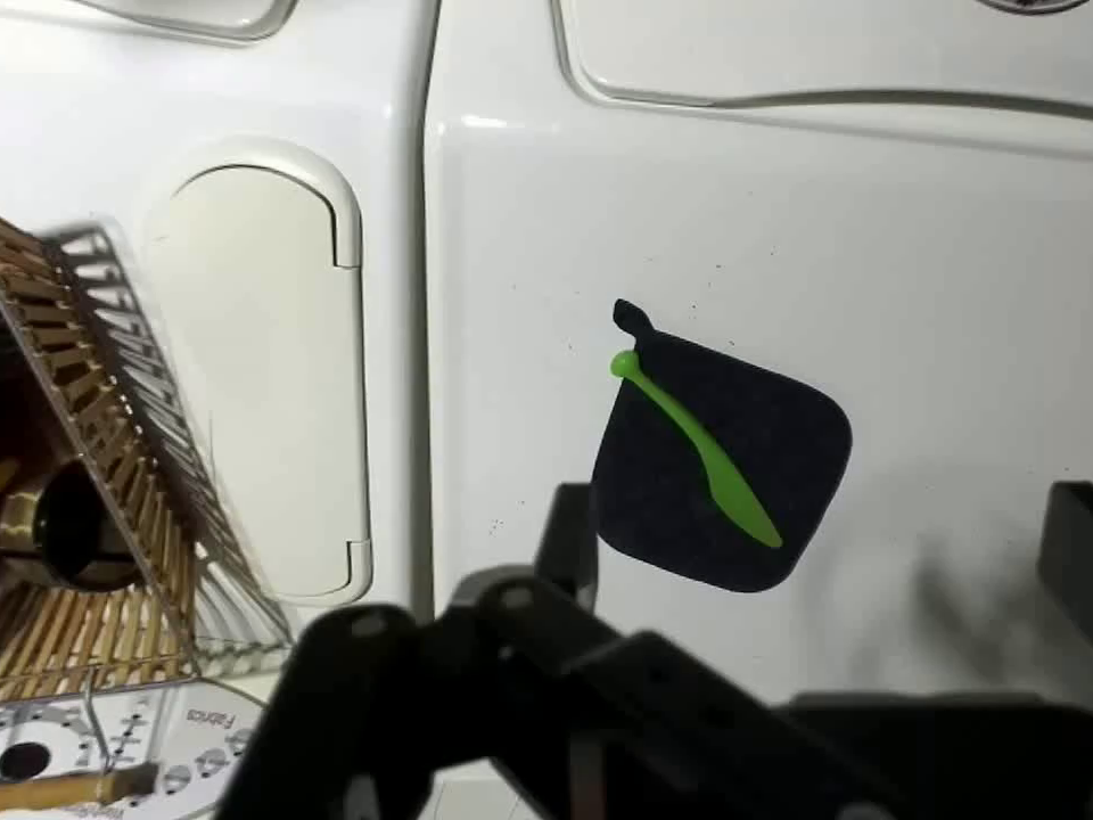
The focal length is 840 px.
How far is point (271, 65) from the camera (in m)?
0.489
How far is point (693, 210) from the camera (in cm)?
51.2
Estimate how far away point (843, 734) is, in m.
0.092
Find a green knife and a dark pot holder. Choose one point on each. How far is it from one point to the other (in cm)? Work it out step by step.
Green knife: at (731, 490), depth ≈ 57.4 cm
Dark pot holder: at (662, 514), depth ≈ 58.8 cm
Offset across the image ≈ 5.1 cm
Depth offset = 58.8 - 57.4 = 1.4 cm
Total distance = √(offset across the image² + depth offset²) = √(5.1² + 1.4²) = 5.3 cm
